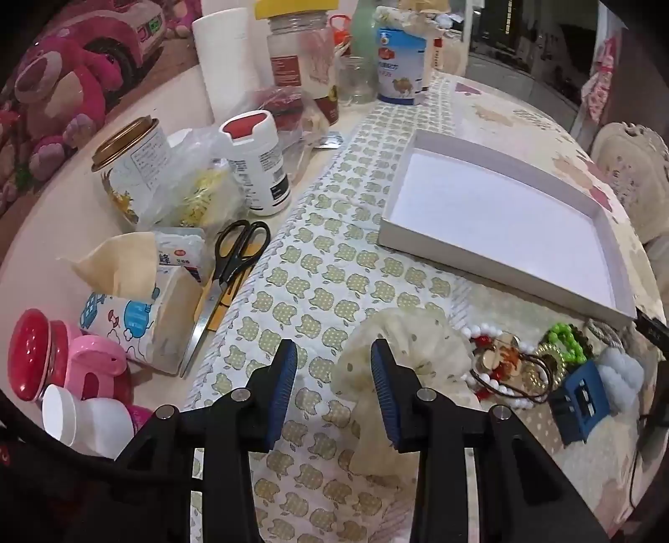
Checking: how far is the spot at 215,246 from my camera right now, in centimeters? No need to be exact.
Close to 24 centimeters.

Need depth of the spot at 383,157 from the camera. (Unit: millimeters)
I'd say 319 millimeters.

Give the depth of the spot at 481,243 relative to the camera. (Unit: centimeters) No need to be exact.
Roughly 23 centimeters.

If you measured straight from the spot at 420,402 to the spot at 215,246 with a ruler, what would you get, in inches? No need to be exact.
Roughly 9 inches.

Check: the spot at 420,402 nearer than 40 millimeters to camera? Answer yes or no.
no

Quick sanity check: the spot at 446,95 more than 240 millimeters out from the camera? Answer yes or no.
yes

